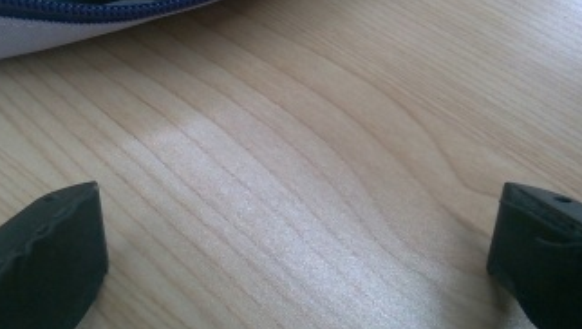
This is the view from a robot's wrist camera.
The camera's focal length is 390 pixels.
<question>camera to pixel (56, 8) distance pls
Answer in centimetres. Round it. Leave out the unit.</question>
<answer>9</answer>
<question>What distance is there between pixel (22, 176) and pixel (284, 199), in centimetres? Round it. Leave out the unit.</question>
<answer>7</answer>
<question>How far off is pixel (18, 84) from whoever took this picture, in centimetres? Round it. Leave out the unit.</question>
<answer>12</answer>
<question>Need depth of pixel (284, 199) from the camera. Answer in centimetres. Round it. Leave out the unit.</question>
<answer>10</answer>
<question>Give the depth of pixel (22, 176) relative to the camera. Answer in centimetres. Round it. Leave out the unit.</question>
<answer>10</answer>
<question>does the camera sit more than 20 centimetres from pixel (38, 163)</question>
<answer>No</answer>
